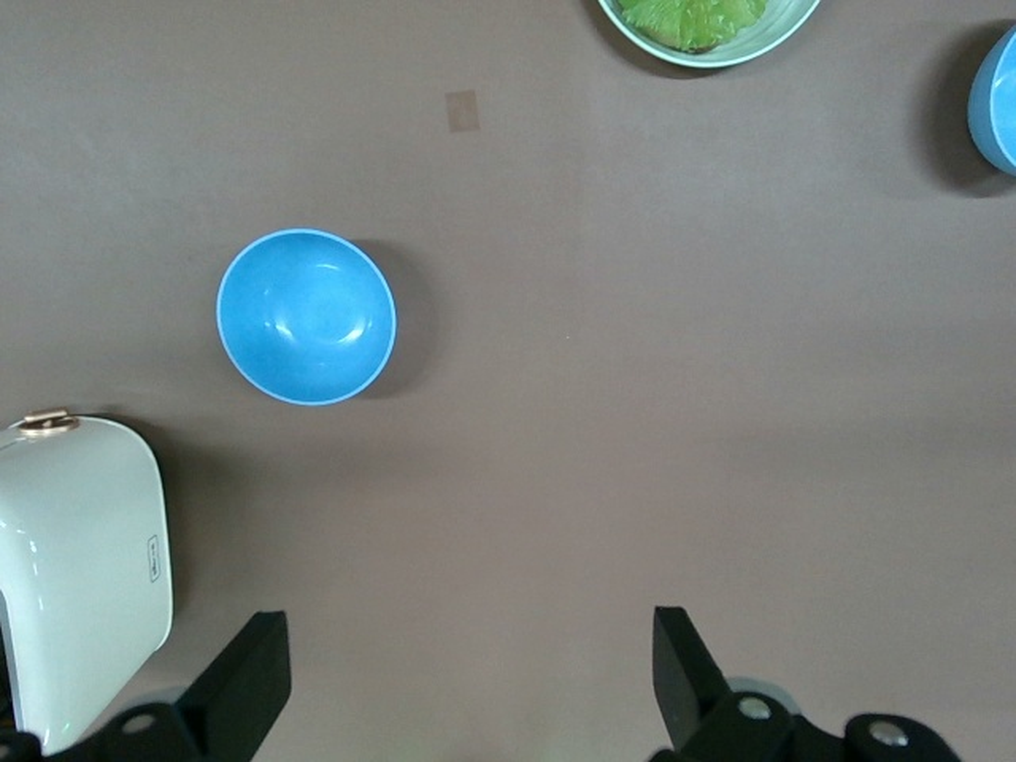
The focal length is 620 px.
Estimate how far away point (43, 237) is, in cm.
50.0
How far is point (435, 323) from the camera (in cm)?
52.6
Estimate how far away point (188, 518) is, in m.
0.559
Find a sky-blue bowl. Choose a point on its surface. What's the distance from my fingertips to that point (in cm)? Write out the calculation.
Where the fingertips would meet: at (474, 620), depth: about 16.4 cm
Sky-blue bowl: at (305, 310), depth: about 50.8 cm
Forward = object depth - fingertip depth = 50.8 - 16.4 = 34.4 cm
Right of the fingertips: about -16.1 cm
Down from the fingertips: about -12.6 cm
Distance = sqrt(forward^2 + right^2 + down^2) = sqrt(34.4^2 + (-16.1)^2 + (-12.6)^2) = 40.0 cm
